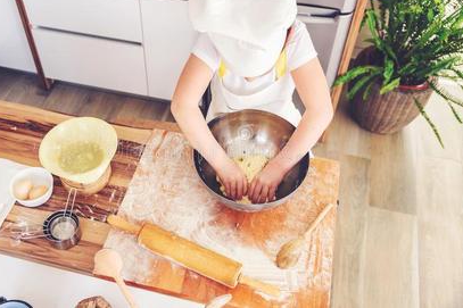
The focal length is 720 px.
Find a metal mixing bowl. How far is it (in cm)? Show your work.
Location: (249, 143)
Edges: (213, 119), (296, 189)
Apparent span = √((296 - 213)² + (189 - 119)²) = 109 px
Actual span ≈ 28.0 cm
Depth = focal length × actual span / apparent span = 720 × 28.0 / 109 = 185.0 cm
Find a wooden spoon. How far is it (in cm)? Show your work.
Location: (296, 243)
Edges: (278, 266), (332, 204)
Apparent span = √((332 - 278)² + (266 - 204)²) = 82 px
Actual span ≈ 19.0 cm
Depth = focal length × actual span / apparent span = 720 × 19.0 / 82 = 166.8 cm
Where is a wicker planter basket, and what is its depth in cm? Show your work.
Location: (388, 105)
Edges: (349, 107), (427, 102)
Apparent span = √((427 - 349)² + (107 - 102)²) = 78 px
Actual span ≈ 28.8 cm
Depth = focal length × actual span / apparent span = 720 × 28.8 / 78 = 265.8 cm
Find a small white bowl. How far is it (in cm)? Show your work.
Location: (35, 181)
Edges: (10, 189), (52, 181)
Apparent span = √((52 - 10)² + (189 - 181)²) = 43 px
Actual span ≈ 10.7 cm
Depth = focal length × actual span / apparent span = 720 × 10.7 / 43 = 179.2 cm
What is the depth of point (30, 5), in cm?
259.0
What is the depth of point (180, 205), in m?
1.769
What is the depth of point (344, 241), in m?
2.502
